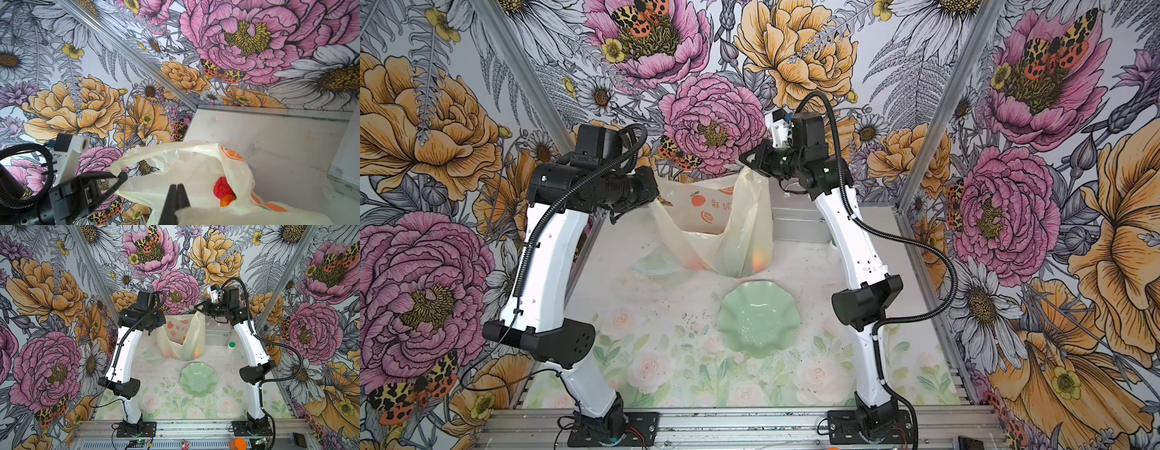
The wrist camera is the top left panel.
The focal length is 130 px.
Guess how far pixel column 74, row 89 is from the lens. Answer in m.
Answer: Roughly 0.535 m from the viewpoint.
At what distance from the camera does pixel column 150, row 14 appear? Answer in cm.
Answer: Looks like 37.5 cm.
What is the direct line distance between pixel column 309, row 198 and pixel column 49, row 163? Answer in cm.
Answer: Approximately 58.8 cm.
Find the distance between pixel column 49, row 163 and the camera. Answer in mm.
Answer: Close to 231 mm.
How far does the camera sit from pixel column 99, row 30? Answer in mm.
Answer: 538 mm or so.
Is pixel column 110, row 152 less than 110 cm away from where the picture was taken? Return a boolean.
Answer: true
